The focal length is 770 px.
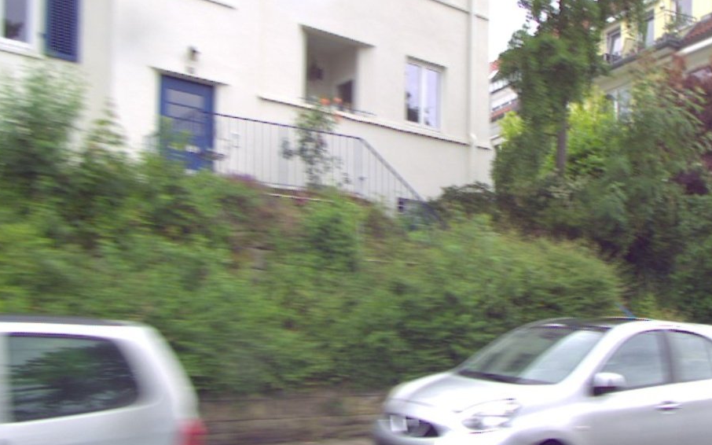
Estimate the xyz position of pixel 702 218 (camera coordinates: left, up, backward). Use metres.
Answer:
(-6.27, 0.06, -14.07)

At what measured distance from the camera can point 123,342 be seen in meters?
4.24

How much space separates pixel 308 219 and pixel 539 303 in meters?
3.34

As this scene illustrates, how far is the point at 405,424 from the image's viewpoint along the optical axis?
562cm

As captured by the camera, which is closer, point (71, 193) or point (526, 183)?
point (71, 193)

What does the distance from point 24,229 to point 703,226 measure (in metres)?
11.3

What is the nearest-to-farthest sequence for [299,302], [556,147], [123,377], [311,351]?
[123,377] < [311,351] < [299,302] < [556,147]

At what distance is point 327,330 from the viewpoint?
888 centimetres

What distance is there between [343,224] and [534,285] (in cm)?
269

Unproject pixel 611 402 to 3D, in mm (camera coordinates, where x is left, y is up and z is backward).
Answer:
(-1969, -1326, -5847)

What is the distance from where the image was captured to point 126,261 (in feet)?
27.3

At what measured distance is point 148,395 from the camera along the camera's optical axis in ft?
13.6

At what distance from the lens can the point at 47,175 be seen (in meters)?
9.26

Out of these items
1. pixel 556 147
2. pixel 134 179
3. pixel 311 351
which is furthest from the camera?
pixel 556 147

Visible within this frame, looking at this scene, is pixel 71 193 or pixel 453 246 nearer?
pixel 71 193

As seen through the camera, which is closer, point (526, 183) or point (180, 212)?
point (180, 212)

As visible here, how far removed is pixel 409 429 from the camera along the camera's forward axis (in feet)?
18.4

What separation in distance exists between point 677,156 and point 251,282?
9388 millimetres

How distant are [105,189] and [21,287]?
2170 millimetres

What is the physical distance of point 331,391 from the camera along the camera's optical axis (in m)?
8.81

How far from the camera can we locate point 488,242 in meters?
10.7

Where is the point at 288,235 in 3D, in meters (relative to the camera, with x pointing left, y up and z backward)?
(0.93, -0.18, -10.69)

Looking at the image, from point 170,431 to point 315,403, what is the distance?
474 centimetres
